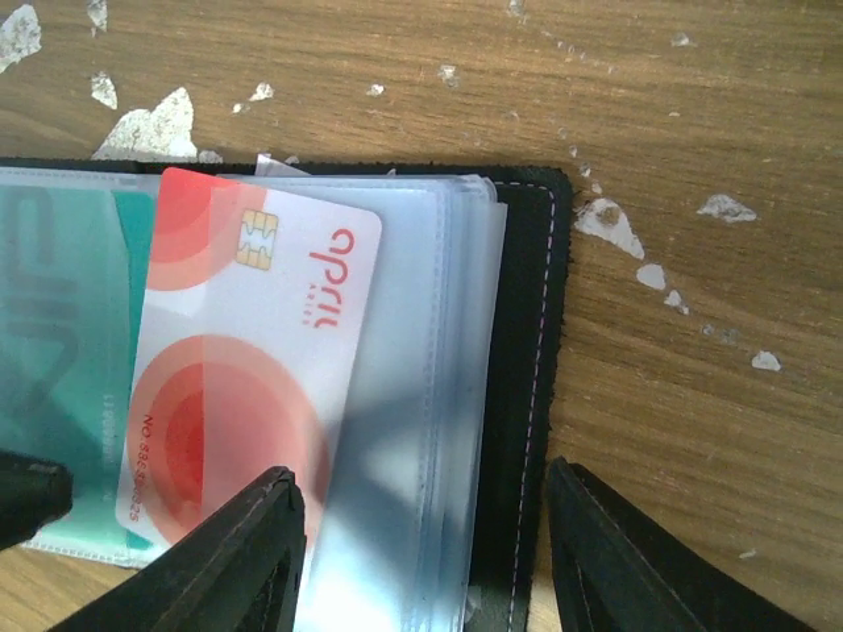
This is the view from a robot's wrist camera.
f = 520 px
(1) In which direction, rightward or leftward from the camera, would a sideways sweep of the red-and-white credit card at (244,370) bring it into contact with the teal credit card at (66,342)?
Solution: leftward
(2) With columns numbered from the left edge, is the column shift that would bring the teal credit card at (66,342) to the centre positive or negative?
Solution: positive
